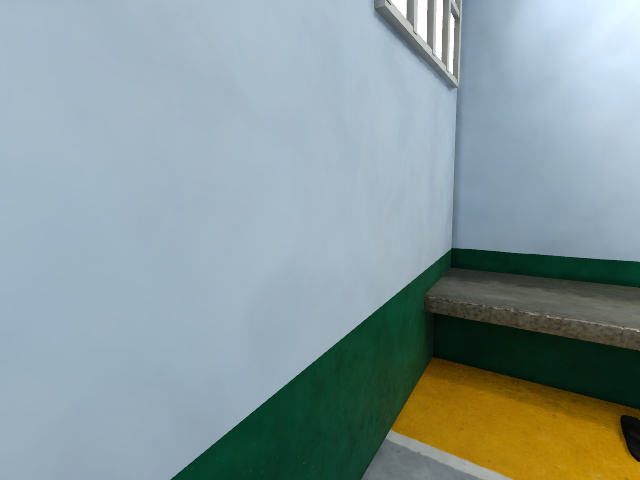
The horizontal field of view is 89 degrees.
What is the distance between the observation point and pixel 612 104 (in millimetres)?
1559

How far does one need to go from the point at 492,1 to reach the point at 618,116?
87.9 cm

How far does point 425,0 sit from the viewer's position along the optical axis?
1296mm

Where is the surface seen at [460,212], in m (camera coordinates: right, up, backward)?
(0.869, 0.170, -2.010)

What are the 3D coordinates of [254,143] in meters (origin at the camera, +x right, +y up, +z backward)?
(-0.119, 0.175, -0.589)

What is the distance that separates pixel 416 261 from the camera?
1465mm

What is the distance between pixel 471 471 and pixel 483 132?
1660mm

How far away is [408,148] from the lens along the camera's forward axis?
1278 mm

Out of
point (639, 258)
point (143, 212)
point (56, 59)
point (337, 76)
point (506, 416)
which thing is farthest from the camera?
point (639, 258)

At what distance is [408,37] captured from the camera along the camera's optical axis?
3.743 ft

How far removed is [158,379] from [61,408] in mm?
114

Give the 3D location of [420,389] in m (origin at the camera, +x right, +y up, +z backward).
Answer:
(0.482, -0.718, -1.560)

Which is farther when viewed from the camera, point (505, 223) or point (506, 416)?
point (505, 223)

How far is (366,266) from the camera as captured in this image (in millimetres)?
1024

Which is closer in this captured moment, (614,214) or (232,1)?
(232,1)

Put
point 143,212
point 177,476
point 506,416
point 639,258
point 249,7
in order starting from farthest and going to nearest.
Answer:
point 639,258 > point 506,416 > point 249,7 > point 177,476 > point 143,212

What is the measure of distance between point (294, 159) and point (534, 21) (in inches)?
70.54

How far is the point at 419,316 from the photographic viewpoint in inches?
61.50

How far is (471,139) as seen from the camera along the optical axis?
191.4cm

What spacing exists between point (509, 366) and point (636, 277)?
763 millimetres

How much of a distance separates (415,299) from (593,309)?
2.371ft

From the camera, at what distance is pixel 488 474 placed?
109.9 centimetres

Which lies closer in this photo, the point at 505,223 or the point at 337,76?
the point at 337,76
